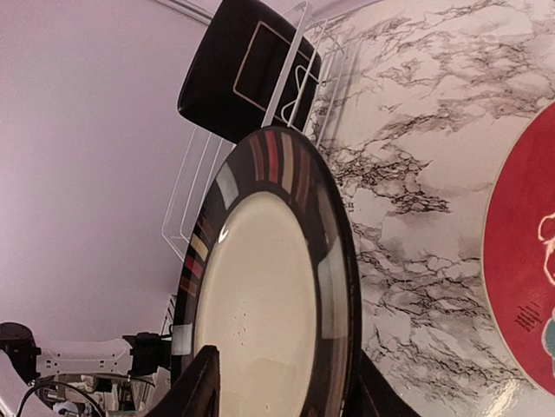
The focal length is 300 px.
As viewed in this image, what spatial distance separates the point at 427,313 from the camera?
228 millimetres

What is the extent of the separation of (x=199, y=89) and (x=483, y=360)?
37.2 cm

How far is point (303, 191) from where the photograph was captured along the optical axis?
104 mm

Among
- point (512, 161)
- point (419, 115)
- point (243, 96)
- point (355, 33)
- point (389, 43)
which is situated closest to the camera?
point (512, 161)

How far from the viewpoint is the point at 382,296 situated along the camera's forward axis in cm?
27.3

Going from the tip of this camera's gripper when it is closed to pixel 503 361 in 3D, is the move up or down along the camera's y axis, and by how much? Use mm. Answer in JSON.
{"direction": "down", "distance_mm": 66}

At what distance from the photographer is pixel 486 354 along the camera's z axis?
17.2 centimetres

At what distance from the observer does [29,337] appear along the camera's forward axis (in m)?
0.335

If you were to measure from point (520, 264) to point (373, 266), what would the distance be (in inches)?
6.20

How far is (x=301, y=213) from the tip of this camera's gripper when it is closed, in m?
0.052

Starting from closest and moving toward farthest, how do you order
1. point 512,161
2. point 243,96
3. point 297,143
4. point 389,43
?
point 297,143 → point 512,161 → point 243,96 → point 389,43

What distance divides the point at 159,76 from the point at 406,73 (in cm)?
57.2

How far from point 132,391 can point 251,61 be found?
4.074 feet

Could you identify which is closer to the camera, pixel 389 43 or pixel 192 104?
pixel 192 104

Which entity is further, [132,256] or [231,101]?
[132,256]

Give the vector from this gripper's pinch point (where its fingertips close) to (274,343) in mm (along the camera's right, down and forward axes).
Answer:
(1, 14, 39)

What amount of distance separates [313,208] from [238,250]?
9.9 cm

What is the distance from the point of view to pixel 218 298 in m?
0.204

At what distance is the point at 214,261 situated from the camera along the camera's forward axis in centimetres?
21.7

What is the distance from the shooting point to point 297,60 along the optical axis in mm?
361

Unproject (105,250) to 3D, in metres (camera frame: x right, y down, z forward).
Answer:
(-0.410, 0.110, 0.663)

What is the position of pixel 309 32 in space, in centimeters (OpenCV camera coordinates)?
(8.3, -36.6, 55.7)

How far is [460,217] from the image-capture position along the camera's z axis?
0.228m

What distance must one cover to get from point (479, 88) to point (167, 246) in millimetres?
732

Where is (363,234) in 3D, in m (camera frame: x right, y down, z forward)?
(0.103, 0.031, 0.317)

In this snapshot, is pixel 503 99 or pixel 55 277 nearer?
pixel 503 99

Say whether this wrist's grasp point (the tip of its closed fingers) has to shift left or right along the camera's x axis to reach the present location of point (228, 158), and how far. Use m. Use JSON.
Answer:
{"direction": "left", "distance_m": 0.030}
